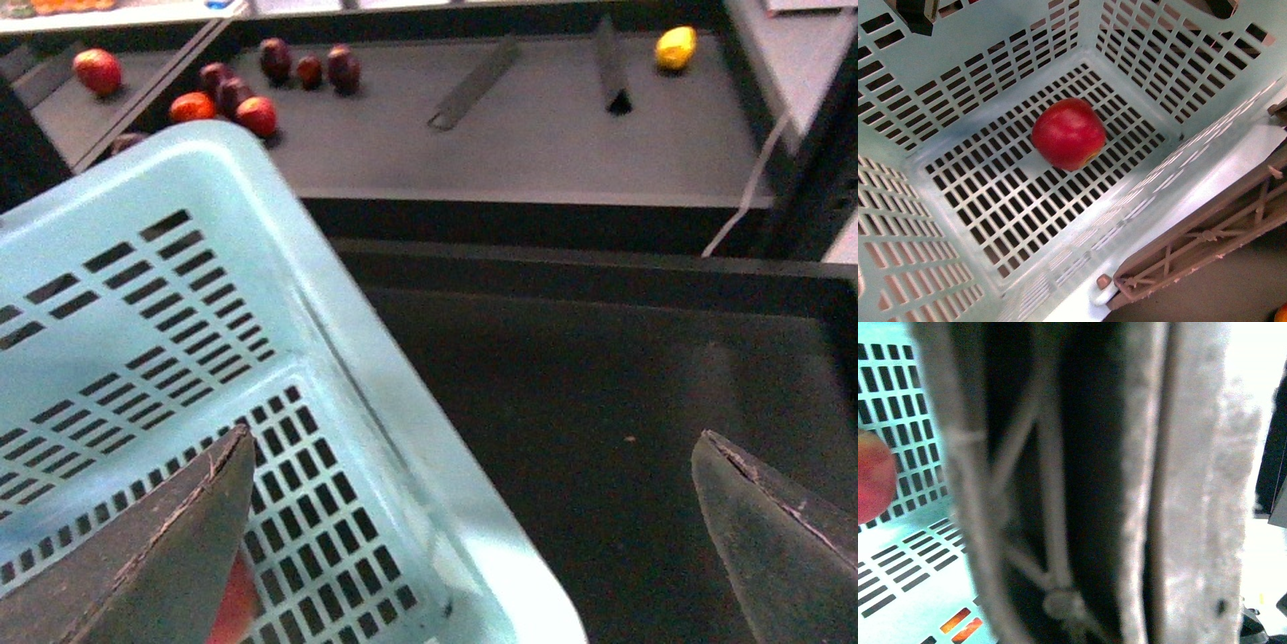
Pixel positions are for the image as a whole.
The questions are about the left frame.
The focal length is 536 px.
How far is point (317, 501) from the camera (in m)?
0.362
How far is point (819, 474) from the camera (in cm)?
53.4
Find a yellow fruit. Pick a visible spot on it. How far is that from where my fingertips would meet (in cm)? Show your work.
Where the fingertips would meet: at (471, 448), depth ≈ 10.0 cm
Yellow fruit: at (677, 46), depth ≈ 102.2 cm
Ahead = object depth - fingertip depth = 102.2 - 10.0 = 92.2 cm
Right of the fingertips ≈ 47.2 cm
Down from the fingertips ≈ -56.8 cm
Straight-line distance = √(ahead² + right² + down²) = √(92.2² + 47.2² + (-56.8)²) = 118.1 cm
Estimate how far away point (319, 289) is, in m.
0.199
